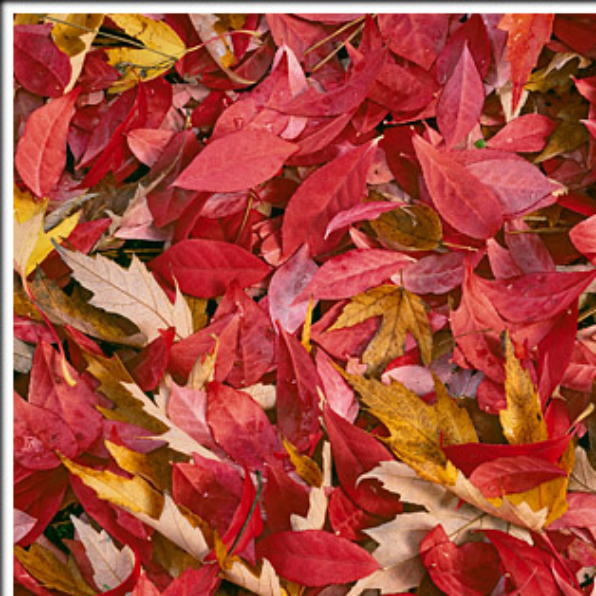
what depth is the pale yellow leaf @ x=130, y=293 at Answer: 68.0 cm
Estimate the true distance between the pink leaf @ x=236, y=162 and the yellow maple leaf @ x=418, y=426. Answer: 16.2 cm
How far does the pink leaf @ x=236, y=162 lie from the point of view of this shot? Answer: 68.2 cm
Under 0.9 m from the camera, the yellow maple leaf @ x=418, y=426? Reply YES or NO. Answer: YES
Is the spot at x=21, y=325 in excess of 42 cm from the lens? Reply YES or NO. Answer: YES
